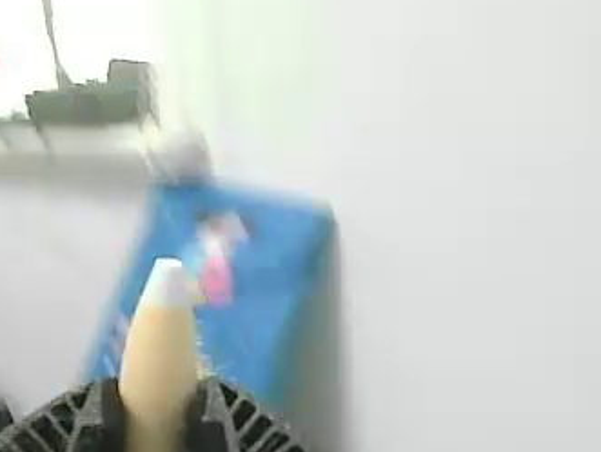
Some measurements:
the point at (561, 398) depth estimate: 21.2 in
viewer distance to the point at (578, 391): 20.9 in
the point at (17, 24) rearward offset from the point at (146, 431): 37.5 in
the point at (578, 391) to the point at (561, 398) dist: 0.5 in
the point at (565, 146) z-depth: 20.2 in
